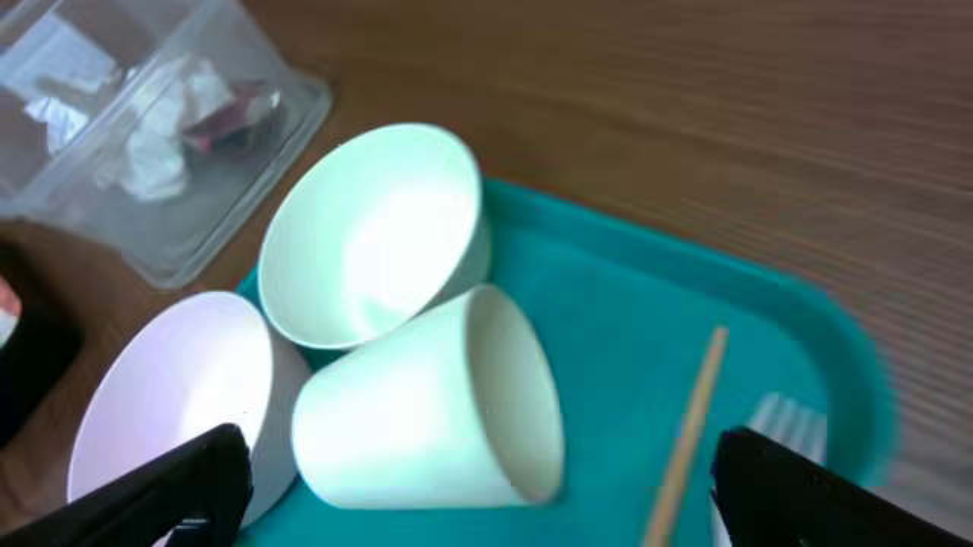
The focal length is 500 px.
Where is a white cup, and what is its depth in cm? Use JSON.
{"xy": [376, 240], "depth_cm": 27.0}
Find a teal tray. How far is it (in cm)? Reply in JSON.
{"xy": [627, 294], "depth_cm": 21.8}
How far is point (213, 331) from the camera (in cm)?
26.4
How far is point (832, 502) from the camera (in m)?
0.065
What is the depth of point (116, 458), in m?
0.243
